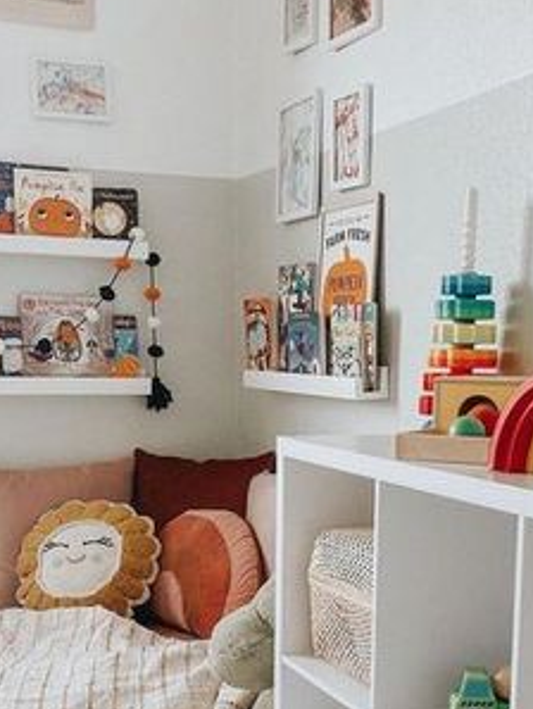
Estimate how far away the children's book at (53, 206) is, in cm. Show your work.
Edges: (13, 201), (92, 201)
True size: about 19.4 cm
Apparent size = 92 - 13 = 79 px
Focal length: about 1140 px
Depth = focal length * true size / apparent size = 1140 * 19.4 / 79 = 279.9 cm
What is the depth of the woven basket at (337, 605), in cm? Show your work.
Edges: (358, 527), (358, 682)
True size: about 23.4 cm
Apparent size = 682 - 527 = 155 px
Depth = focal length * true size / apparent size = 1140 * 23.4 / 155 = 172.1 cm
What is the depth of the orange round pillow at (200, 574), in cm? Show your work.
Edges: (205, 509), (205, 639)
True size: about 29.0 cm
Apparent size = 639 - 509 = 130 px
Depth = focal length * true size / apparent size = 1140 * 29.0 / 130 = 254.3 cm
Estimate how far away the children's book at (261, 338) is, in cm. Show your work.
Edges: (258, 295), (261, 372)
True size: about 19.0 cm
Apparent size = sqrt((261 - 258)^2 + (372 - 295)^2) = 77 px
Depth = focal length * true size / apparent size = 1140 * 19.0 / 77 = 281.3 cm
